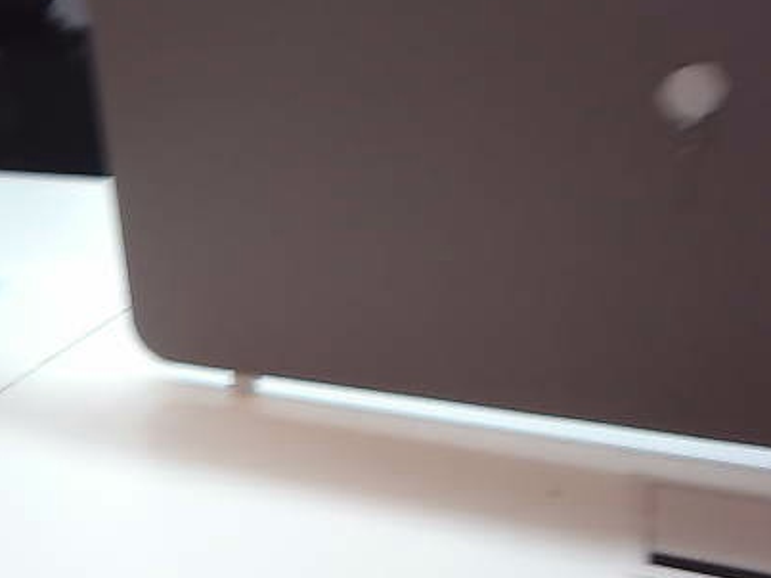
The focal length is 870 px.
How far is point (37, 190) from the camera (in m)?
1.482
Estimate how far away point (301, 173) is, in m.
0.626
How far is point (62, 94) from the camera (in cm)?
188.3
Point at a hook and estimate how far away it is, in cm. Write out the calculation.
Location: (693, 90)
Edge pixels: (678, 69), (710, 117)
Size in pixels = √((710 − 678)² + (117 − 69)²) = 58 px
True size ≈ 3.4 cm
Depth = focal length × true size ÷ size in pixels = 870 × 3.4 ÷ 58 = 51.0 cm
